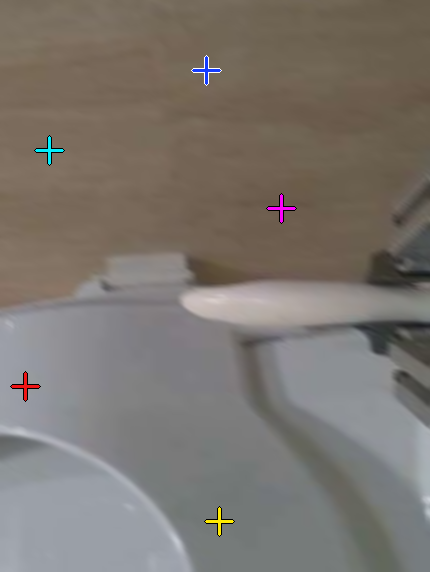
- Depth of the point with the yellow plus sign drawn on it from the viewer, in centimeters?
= 22.5
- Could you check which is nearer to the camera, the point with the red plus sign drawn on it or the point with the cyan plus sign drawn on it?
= point with the red plus sign drawn on it
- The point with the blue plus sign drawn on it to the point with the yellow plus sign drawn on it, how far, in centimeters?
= 45.2
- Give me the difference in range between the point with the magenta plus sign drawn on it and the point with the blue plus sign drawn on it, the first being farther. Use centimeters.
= 13.3
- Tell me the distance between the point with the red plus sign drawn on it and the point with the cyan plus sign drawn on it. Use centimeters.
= 36.2
